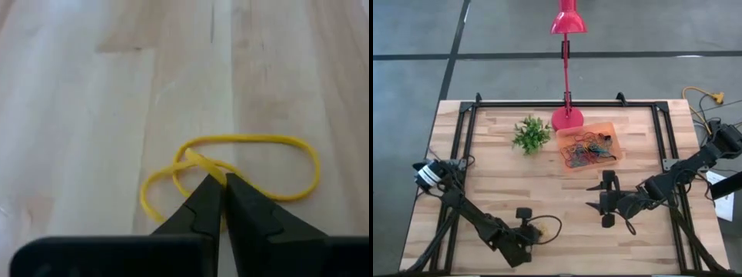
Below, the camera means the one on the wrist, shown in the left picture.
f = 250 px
[request] Checking: how far is pixel 223,152 from pixel 101,194, in centimetres?
[reply] My estimate is 5.2cm.
[request] Find the depth of pixel 223,152. I need it in centimetres.
[reply] It's about 9.8cm away.
[request] Check whether the distance from the camera to pixel 152,75 exceeds 8cm.
[reply] Yes
[request] Out of pixel 332,214 and pixel 83,98, which is closer in?
[reply] Looks like pixel 332,214.
[request] Along the viewing direction, how far away is pixel 101,194, in centimetres?
[reply] Approximately 10.2cm.
[request] Tell me the distance from the camera to pixel 245,250. I need it in centimetres.
[reply] Somewhere near 7.2cm.
[request] Pixel 113,52 — depth, in centimetres?
[reply] I'd say 13.0cm.
[request] So how far is pixel 113,52 from pixel 245,250, in centimetres?
[reply] Close to 11.0cm.
